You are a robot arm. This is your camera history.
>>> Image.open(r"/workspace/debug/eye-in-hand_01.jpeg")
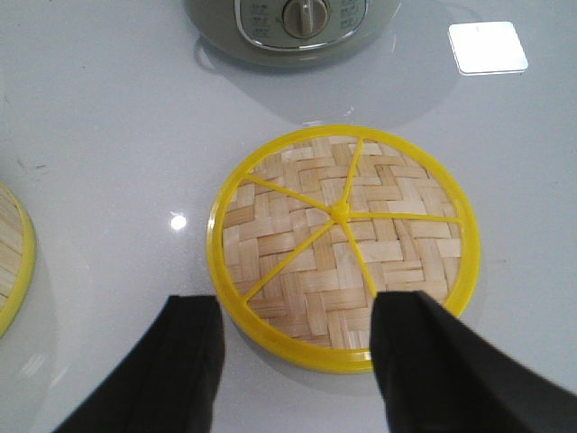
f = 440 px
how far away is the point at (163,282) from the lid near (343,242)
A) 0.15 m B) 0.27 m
A) 0.15 m
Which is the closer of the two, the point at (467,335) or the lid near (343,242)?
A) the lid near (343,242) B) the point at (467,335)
B) the point at (467,335)
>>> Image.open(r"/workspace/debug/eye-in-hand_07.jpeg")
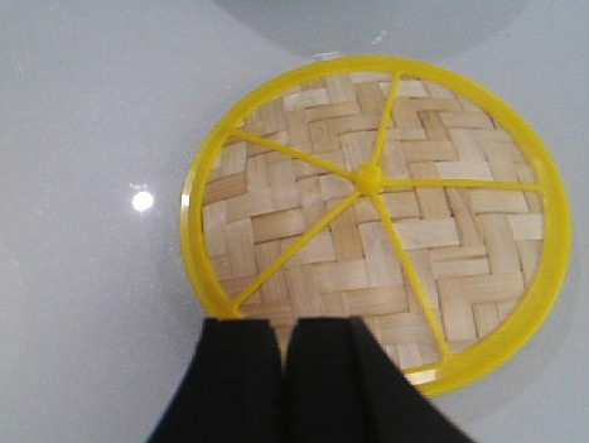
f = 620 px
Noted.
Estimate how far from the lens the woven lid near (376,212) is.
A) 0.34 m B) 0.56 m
A) 0.34 m
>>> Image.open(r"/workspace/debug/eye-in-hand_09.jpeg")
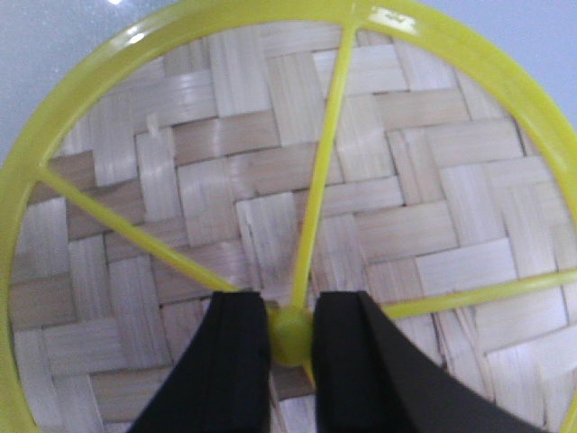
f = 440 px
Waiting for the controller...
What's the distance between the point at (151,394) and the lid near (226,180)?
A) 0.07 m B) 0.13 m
A) 0.07 m
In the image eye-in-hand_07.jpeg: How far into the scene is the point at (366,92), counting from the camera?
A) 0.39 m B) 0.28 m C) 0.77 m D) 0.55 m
A) 0.39 m
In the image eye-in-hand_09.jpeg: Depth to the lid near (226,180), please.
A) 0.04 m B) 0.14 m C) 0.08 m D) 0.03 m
B) 0.14 m
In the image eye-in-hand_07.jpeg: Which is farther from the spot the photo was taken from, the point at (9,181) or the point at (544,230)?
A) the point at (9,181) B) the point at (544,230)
A) the point at (9,181)
